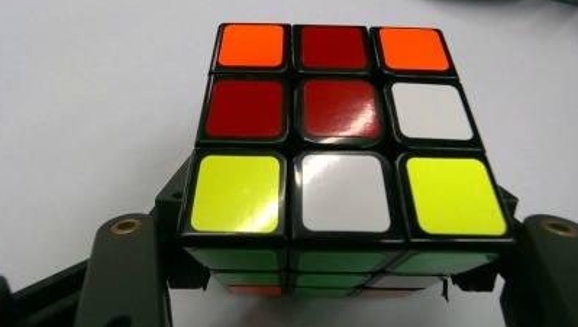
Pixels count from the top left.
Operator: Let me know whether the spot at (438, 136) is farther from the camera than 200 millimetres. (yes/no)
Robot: no
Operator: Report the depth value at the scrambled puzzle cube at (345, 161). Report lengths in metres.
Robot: The depth is 0.066 metres.
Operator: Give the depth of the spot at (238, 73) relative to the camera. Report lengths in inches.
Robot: Approximately 3.0 inches.
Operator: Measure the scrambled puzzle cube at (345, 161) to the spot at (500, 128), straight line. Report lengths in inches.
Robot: Roughly 4.5 inches in a straight line.
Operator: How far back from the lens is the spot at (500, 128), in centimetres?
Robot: Its depth is about 14.1 centimetres.
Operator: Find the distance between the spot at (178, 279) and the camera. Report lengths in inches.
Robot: 3.2 inches from the camera.
